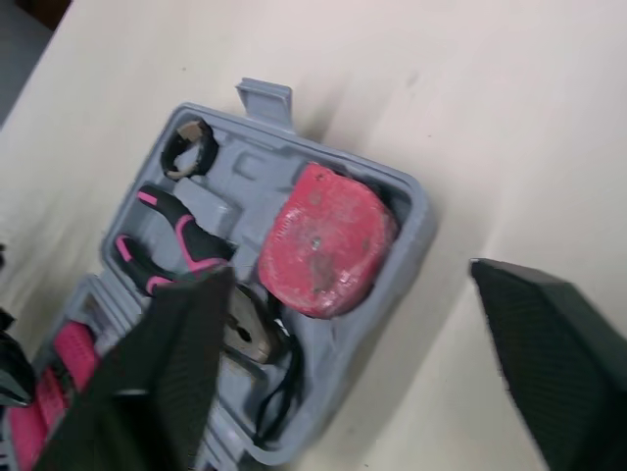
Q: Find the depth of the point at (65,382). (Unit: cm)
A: 24.5
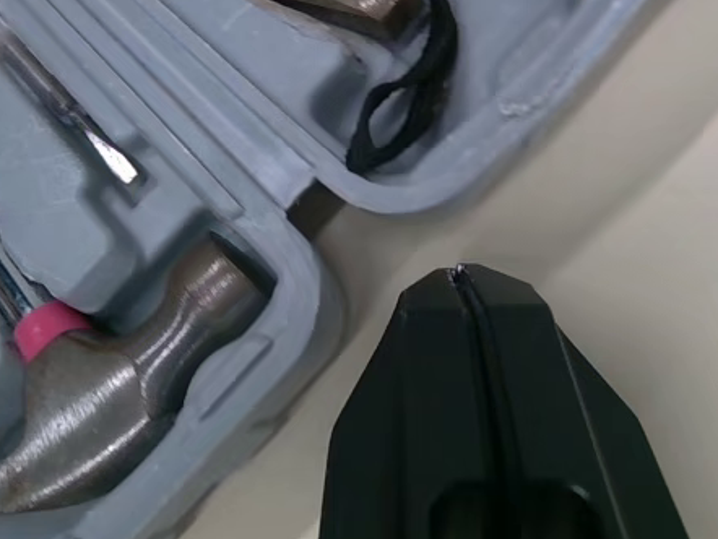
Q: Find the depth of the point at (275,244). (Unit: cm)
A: 10.2
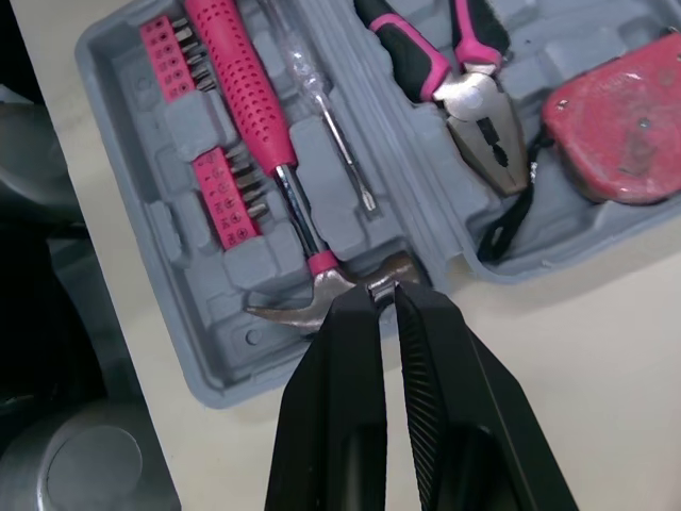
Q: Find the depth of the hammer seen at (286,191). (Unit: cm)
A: 18.7
